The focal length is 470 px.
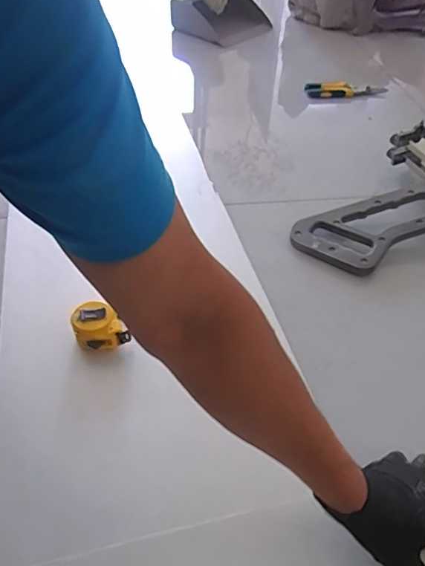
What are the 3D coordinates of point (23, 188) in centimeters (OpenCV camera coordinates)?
(-9.7, -4.8, 23.6)

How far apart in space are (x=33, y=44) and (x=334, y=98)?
109.1 centimetres

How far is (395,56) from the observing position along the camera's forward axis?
4.916ft

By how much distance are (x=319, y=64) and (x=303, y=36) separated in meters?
0.104

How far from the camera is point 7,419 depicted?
52.9 cm

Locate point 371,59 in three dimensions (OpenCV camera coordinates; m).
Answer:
(0.483, -0.678, 1.435)

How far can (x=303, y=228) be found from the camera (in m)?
0.754

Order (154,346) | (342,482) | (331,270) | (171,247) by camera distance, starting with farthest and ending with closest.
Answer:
(331,270) → (342,482) → (154,346) → (171,247)

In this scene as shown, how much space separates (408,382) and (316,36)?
4.268 feet

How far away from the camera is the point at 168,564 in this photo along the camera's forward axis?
508 mm

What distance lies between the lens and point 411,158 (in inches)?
34.23

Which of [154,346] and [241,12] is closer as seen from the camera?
[154,346]

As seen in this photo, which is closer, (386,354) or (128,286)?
(128,286)

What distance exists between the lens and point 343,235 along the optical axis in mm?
753

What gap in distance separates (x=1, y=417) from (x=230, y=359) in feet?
1.102

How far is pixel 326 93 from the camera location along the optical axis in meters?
1.145

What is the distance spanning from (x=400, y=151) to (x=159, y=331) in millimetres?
737

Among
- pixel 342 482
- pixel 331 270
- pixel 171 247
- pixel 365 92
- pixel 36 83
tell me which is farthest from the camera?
pixel 365 92

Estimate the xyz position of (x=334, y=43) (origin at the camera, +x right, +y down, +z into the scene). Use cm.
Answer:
(38.1, -74.7, 147.1)

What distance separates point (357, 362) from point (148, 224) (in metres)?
0.426

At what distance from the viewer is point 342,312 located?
65.4 cm

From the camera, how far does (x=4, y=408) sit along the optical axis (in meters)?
0.538

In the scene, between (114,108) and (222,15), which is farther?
(222,15)
